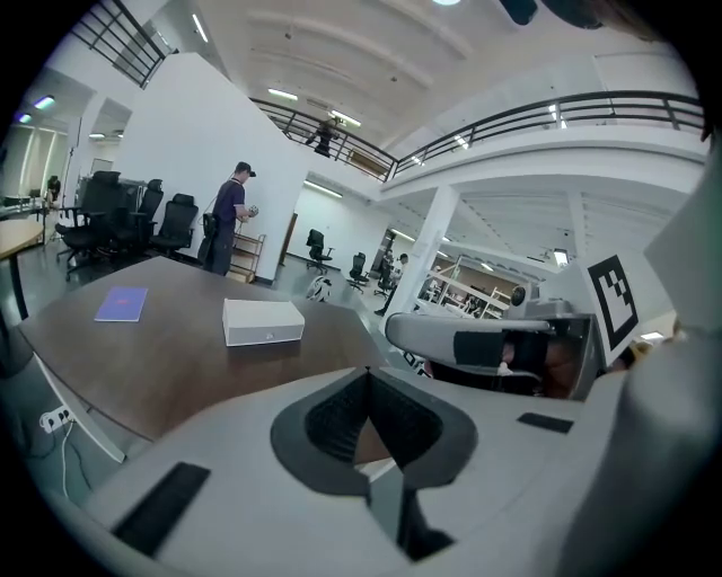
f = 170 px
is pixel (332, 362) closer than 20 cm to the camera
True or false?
False.
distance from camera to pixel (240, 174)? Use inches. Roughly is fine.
57 in.
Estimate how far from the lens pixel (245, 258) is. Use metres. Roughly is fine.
2.29 m.
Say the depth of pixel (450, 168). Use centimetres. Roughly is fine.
200 cm.
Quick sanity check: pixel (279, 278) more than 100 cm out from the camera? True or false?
True.
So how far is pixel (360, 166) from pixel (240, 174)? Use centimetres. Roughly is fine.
354 cm.
